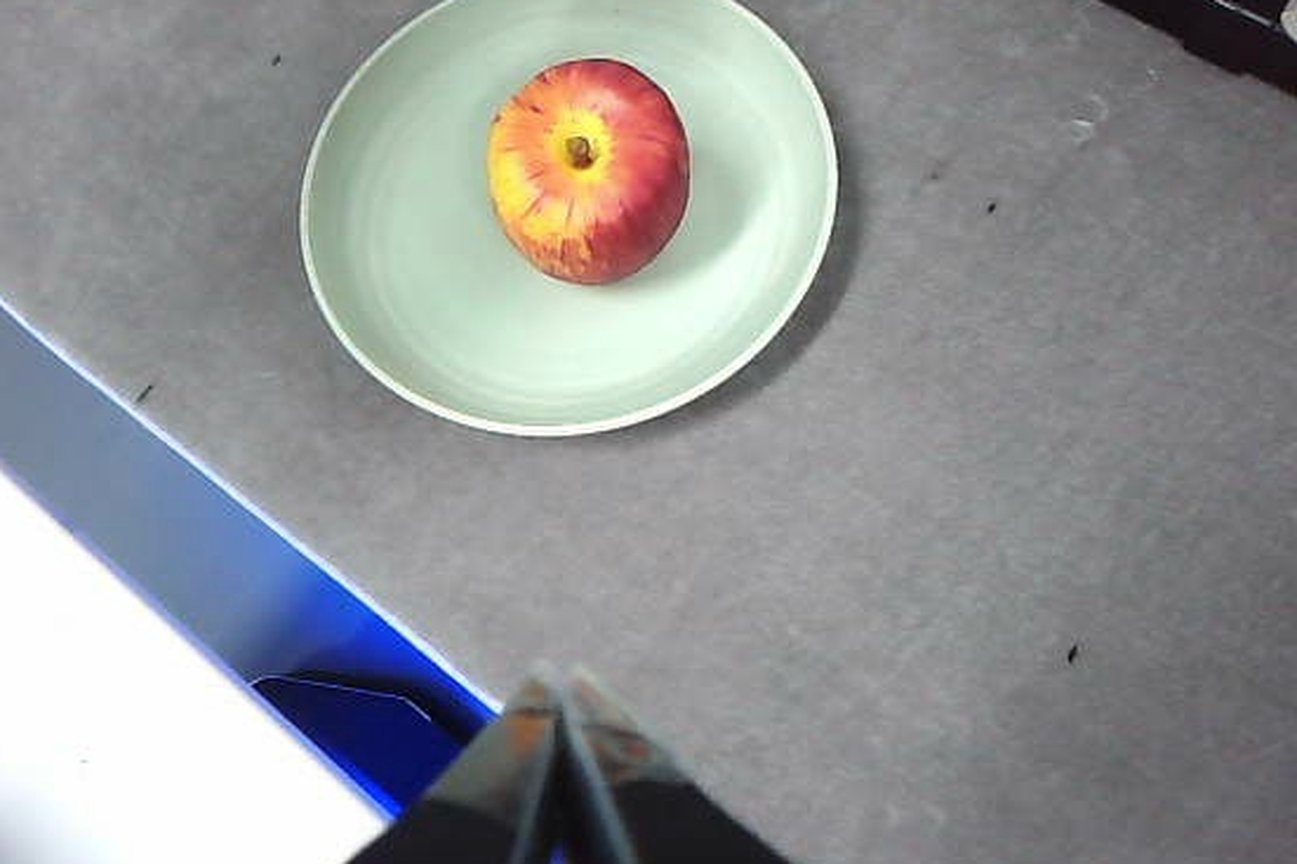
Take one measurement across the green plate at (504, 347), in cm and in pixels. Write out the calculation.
True size ≈ 19.8 cm
Opposite edges: (302, 200), (834, 200)
Size in the image = 834 − 302 = 532 px
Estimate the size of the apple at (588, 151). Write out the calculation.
True size ≈ 7.3 cm
Opposite edges: (588, 60), (588, 283)
Size in the image = 283 − 60 = 223 px
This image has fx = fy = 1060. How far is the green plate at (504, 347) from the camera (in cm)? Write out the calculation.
Distance = focal length × true size ÷ size in the image = 1060 × 19.8 ÷ 532 = 39.5 cm
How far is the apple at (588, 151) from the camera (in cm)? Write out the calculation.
Distance = focal length × true size ÷ size in the image = 1060 × 7.3 ÷ 223 = 34.7 cm
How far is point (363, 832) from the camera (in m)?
0.353
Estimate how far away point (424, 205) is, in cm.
42.8
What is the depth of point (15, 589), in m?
0.392
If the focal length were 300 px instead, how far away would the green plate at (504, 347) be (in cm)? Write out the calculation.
Distance = focal length × true size ÷ size in the image = 300 × 19.8 ÷ 532 = 11.2 cm
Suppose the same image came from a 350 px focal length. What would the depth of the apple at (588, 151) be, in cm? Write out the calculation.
Distance = focal length × true size ÷ size in the image = 350 × 7.3 ÷ 223 = 11.5 cm
